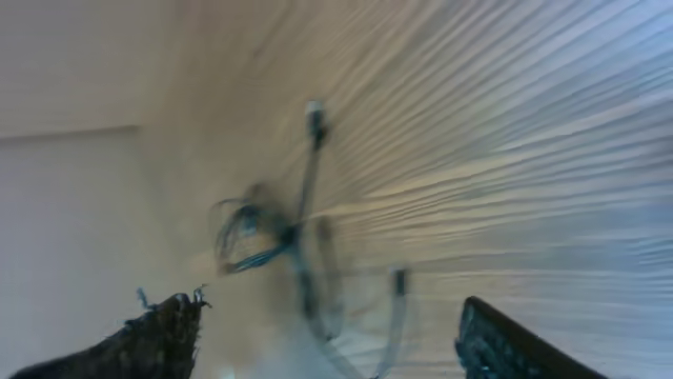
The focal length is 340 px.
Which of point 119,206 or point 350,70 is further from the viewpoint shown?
point 119,206

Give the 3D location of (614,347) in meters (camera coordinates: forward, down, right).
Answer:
(0.209, 0.099, 0.174)

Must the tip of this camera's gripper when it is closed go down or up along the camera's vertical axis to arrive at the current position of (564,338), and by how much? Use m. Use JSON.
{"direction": "down", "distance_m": 0.068}

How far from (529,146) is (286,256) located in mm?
361

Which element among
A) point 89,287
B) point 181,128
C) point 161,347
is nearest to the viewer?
point 161,347

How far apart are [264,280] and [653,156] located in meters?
0.52

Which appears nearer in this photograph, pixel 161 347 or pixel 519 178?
pixel 161 347

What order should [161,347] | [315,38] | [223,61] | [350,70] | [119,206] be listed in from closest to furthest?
[161,347], [350,70], [315,38], [223,61], [119,206]

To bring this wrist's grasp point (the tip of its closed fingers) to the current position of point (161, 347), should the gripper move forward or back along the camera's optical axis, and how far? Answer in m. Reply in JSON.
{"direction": "back", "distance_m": 0.024}

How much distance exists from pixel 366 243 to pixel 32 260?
2.747 ft

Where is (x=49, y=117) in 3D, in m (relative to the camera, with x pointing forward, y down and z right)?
(0.738, -0.153, -0.619)

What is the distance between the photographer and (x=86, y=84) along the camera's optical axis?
0.66 metres

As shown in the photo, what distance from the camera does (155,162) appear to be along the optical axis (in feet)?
2.95

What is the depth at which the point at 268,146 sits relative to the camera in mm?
451

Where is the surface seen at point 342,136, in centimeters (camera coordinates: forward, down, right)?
(34.0, -5.1, 0.9)

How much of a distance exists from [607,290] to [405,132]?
0.17 m

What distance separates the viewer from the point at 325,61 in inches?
13.01

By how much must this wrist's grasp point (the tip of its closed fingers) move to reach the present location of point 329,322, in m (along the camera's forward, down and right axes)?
(0.359, 0.145, -0.005)

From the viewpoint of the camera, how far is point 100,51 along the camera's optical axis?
0.58 m

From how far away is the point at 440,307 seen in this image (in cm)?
30.5

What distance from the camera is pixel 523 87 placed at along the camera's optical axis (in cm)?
20.9

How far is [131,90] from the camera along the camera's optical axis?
2.395 feet

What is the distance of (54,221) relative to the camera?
0.81 meters

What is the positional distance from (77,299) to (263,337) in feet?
1.63

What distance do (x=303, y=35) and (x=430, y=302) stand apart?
287mm

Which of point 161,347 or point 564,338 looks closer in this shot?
point 161,347

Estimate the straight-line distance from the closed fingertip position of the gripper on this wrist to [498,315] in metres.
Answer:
0.04
